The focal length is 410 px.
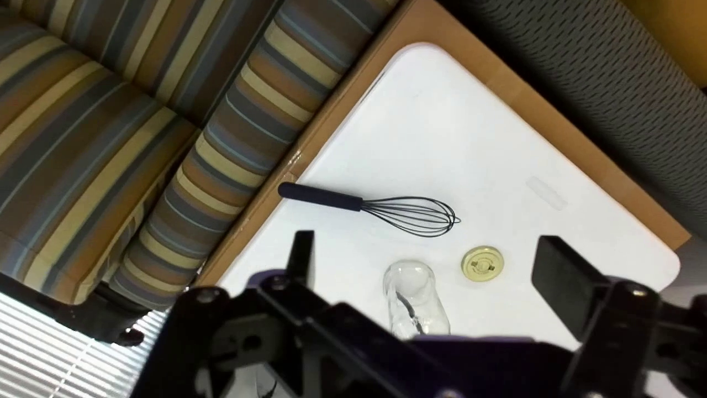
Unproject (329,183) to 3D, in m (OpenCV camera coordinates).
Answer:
(-0.036, -0.026, 0.605)

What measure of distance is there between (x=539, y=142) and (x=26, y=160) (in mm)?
746

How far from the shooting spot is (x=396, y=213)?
2.061 ft

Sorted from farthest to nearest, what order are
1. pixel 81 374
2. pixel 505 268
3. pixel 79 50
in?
pixel 81 374
pixel 79 50
pixel 505 268

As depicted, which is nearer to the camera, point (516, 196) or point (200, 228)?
point (516, 196)

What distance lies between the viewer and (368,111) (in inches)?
21.80

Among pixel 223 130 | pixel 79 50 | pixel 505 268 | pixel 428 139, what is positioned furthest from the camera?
pixel 79 50

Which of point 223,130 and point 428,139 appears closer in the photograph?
point 428,139

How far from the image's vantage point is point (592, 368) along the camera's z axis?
0.076 meters

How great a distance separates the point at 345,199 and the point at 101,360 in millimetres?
898

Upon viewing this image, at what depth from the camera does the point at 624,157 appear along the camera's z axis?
67.4 cm

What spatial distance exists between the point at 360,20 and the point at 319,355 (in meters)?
0.531

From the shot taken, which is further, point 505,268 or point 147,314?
point 147,314

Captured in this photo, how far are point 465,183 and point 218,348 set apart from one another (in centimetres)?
54.7

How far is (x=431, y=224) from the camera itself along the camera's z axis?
638 millimetres

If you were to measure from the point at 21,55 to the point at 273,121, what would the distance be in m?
0.428

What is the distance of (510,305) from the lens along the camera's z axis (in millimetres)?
714

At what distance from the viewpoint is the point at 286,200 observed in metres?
0.622

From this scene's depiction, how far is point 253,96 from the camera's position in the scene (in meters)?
0.580

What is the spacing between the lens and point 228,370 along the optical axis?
0.110 m

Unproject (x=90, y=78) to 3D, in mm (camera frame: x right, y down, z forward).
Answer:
(-451, -209, 695)

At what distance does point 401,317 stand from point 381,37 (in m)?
0.443

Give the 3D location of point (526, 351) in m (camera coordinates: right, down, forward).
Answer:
(0.039, 0.034, 0.092)
